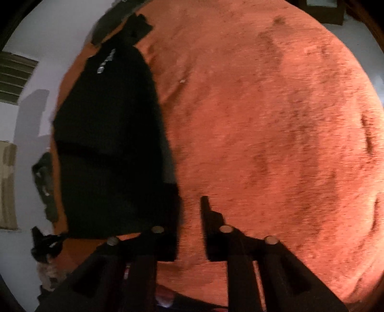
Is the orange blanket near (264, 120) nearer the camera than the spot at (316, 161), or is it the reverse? the spot at (316, 161)
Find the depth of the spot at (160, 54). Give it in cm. about 16.7 cm
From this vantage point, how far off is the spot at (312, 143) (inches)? about 3.1 in
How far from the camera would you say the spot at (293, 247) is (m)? about 0.076 m
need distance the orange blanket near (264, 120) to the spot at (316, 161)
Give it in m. about 0.050 m
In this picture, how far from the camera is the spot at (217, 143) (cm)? about 11.6 cm
